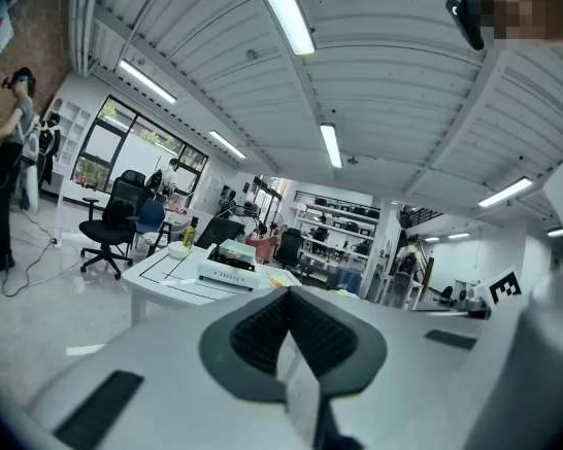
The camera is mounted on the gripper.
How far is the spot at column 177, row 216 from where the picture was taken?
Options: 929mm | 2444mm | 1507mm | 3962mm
3962mm

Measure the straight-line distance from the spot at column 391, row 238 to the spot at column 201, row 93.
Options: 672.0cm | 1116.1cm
672.0cm

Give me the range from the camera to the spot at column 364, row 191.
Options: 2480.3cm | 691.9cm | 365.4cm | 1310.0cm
365.4cm

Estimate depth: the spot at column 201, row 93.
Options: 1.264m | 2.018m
2.018m

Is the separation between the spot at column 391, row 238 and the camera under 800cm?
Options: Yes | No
Yes

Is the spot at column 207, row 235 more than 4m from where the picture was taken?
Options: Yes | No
No

